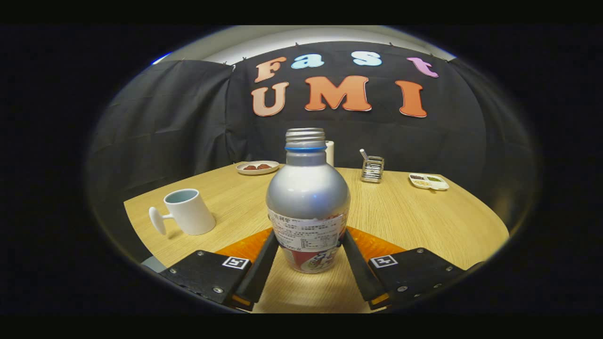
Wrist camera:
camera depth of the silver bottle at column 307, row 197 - 0.093 meters.
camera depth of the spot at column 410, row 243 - 0.189 meters.
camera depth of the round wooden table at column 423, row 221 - 0.239 meters.
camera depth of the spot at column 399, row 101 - 0.621 meters.
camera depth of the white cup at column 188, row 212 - 0.178 meters.
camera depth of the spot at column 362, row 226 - 0.256 meters.
